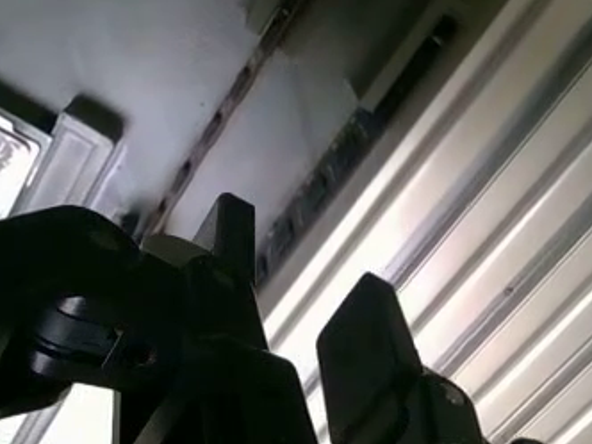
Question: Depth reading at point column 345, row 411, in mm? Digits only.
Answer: 131

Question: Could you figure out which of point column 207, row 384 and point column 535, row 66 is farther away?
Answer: point column 535, row 66

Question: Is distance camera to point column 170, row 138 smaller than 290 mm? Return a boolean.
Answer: true

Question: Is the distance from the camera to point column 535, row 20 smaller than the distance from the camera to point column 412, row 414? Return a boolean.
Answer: false

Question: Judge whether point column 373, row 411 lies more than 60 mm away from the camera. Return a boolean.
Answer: true

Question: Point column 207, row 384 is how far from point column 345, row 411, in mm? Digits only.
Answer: 47

